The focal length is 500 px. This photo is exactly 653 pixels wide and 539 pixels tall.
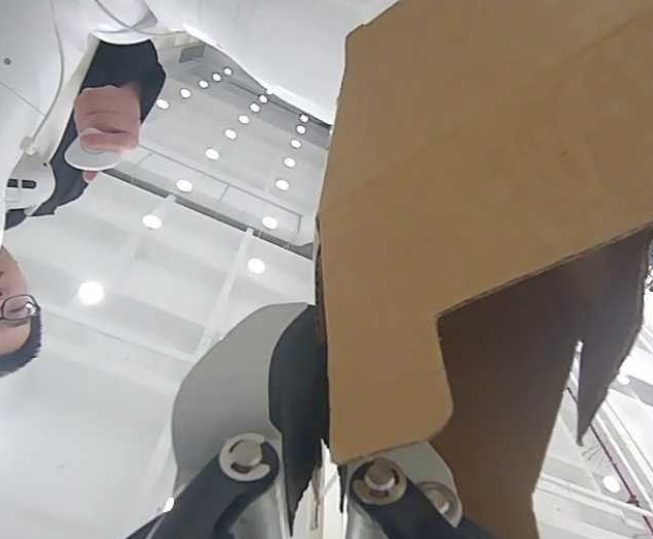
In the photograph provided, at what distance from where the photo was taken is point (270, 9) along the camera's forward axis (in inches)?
15.92

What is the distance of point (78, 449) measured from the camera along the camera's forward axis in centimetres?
523.4

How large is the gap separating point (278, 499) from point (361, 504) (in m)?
0.015

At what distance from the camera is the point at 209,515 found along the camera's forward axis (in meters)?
0.074

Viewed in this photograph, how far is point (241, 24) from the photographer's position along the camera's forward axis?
41.4 centimetres

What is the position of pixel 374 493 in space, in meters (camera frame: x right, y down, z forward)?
(0.009, 0.041, 0.085)

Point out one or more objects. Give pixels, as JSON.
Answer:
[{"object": "carton", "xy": [556, 140]}]

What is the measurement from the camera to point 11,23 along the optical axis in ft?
1.337

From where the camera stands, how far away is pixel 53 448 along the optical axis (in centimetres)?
515.3

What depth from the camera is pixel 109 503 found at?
4926 millimetres

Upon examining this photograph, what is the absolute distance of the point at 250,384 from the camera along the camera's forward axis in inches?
4.11

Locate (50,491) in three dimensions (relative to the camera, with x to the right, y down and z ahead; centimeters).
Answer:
(-293.1, 231.7, 478.7)
